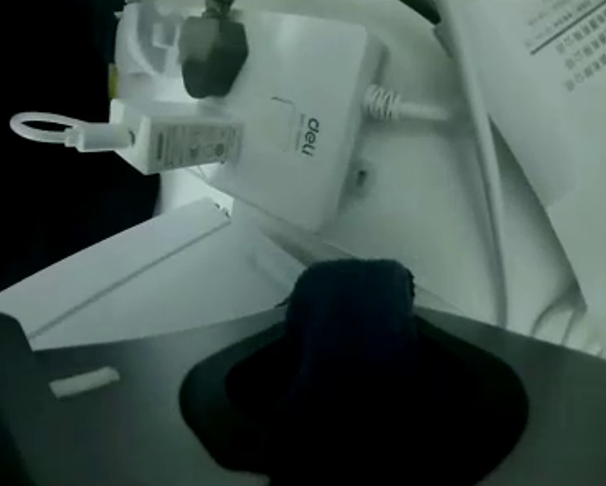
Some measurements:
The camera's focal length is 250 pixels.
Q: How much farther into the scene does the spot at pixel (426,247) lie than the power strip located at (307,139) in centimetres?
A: The spot at pixel (426,247) sits 2.5cm further back.
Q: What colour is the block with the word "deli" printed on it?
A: White
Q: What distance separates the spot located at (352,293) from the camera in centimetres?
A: Close to 8.2cm.
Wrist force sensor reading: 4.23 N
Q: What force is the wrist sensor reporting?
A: The wrist sensor is reporting a force of 4.23 N.
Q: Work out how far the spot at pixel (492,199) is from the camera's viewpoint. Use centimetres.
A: It's roughly 7.3cm from the lens.
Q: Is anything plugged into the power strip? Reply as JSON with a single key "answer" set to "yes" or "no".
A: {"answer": "yes"}
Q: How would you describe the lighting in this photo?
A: Dim, with a greenish tint
